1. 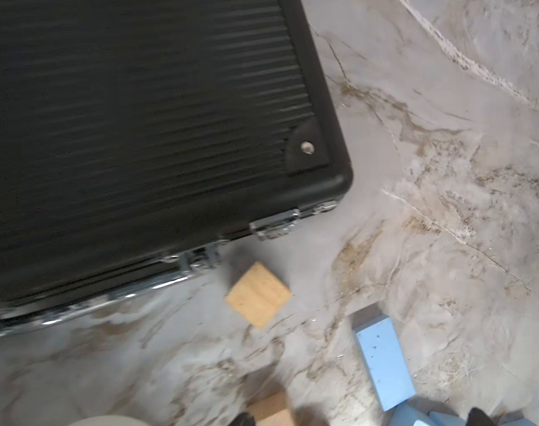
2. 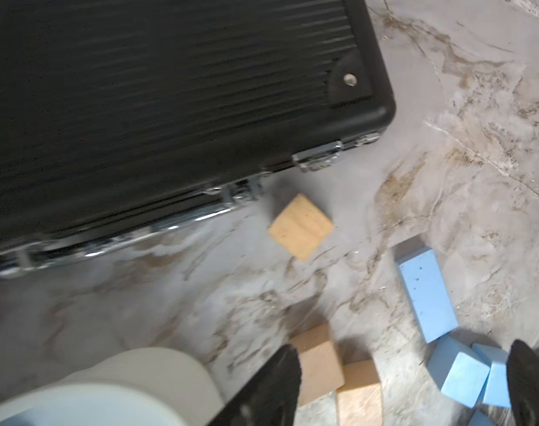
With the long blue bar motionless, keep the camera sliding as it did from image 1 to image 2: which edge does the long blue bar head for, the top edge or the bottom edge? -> the top edge
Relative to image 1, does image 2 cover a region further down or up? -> down
